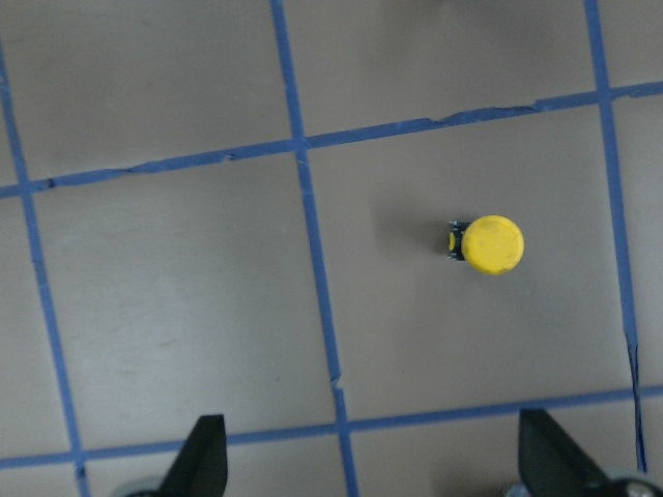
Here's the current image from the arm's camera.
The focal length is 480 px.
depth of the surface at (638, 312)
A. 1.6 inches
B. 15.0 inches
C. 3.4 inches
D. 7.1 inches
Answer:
B
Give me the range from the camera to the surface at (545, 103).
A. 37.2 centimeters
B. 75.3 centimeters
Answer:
A
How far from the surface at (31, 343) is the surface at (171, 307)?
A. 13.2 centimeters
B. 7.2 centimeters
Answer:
A
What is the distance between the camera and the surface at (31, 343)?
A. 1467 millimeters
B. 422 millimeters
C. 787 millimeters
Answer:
B
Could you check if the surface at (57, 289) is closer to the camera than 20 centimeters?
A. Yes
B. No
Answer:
B
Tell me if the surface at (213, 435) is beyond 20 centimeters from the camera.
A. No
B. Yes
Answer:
A
